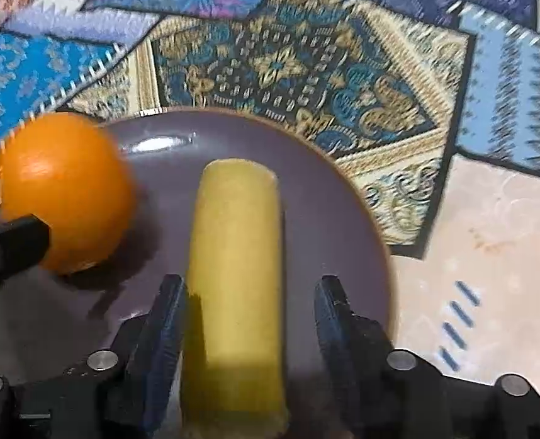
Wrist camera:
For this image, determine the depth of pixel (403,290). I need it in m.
0.163m.
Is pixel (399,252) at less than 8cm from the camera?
No.
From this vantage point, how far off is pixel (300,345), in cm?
14.8cm.
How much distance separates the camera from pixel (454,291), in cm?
15.9cm.
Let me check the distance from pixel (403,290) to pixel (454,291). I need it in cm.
2.4cm.
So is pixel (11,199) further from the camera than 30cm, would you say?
No.
